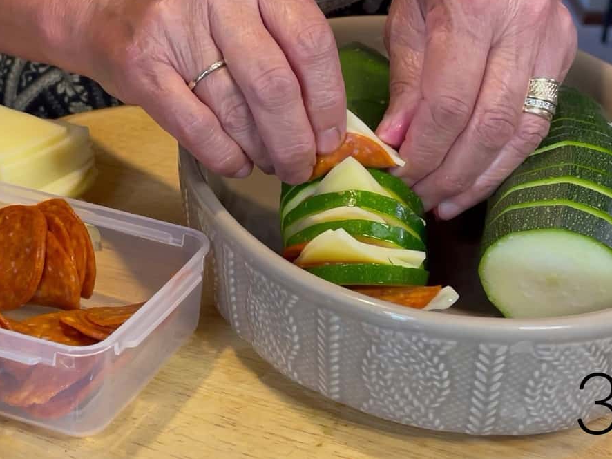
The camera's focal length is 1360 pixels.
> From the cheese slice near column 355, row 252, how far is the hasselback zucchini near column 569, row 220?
That's roughly 9.3 cm.
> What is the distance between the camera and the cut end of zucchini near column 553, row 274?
The depth is 56.5 cm.
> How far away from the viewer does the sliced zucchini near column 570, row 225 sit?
About 56.4 cm from the camera.
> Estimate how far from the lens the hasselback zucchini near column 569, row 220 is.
Around 56.6 cm.
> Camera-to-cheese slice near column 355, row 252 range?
I'd estimate 54.9 cm.
